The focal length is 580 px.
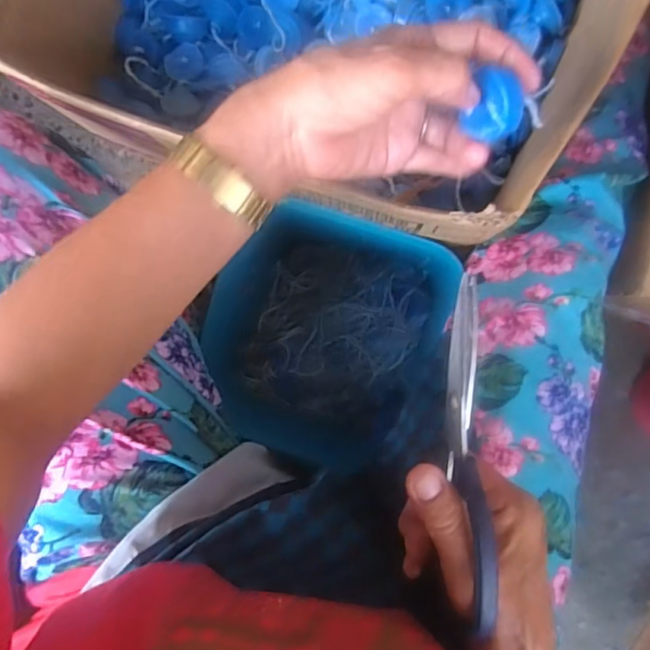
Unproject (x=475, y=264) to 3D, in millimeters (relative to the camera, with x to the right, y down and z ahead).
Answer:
(112, -45, 428)

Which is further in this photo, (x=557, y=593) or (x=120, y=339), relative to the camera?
(x=557, y=593)

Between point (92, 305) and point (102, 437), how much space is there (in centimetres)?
12.5

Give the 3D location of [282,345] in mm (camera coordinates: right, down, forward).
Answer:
(-41, 19, 550)

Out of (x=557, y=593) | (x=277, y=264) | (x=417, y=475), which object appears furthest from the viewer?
(x=277, y=264)

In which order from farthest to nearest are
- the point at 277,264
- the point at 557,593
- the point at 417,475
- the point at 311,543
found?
the point at 277,264 → the point at 557,593 → the point at 311,543 → the point at 417,475

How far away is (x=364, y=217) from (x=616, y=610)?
531mm

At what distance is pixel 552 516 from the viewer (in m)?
0.371

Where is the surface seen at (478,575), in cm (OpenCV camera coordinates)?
(6.8, 11.2, 25.5)

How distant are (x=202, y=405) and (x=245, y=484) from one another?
6.2cm

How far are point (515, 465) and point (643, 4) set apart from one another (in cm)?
29.7

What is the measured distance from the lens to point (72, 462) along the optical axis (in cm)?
34.6

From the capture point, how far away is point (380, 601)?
298 mm

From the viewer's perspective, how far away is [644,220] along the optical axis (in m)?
0.446

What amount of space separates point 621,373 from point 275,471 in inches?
16.05

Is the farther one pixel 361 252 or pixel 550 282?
pixel 361 252

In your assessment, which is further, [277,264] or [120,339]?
[277,264]

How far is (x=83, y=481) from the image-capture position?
34.8 cm

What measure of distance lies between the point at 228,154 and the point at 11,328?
4.86 inches

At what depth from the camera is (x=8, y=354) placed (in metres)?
0.250

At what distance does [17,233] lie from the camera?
33.6 centimetres

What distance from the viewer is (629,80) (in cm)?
48.4

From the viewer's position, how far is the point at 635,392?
623mm
